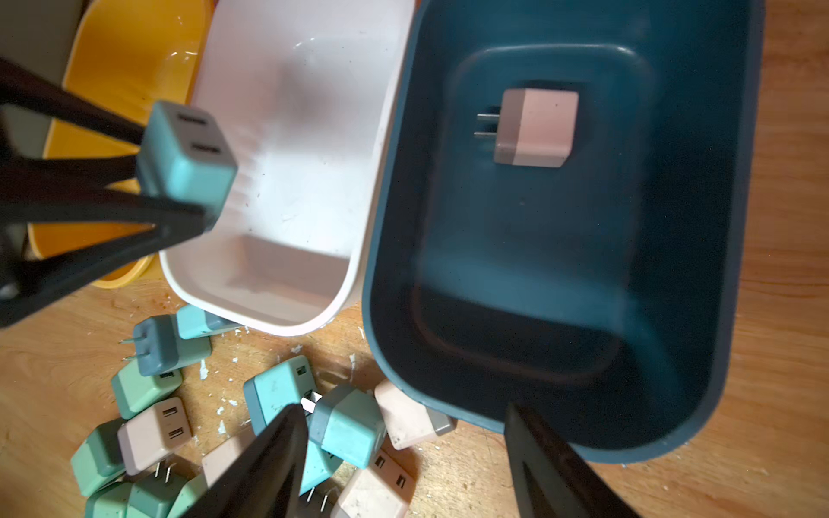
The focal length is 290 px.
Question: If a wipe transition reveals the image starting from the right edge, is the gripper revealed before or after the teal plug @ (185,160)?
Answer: before

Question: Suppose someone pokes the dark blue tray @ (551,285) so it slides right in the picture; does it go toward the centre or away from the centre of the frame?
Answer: away from the centre

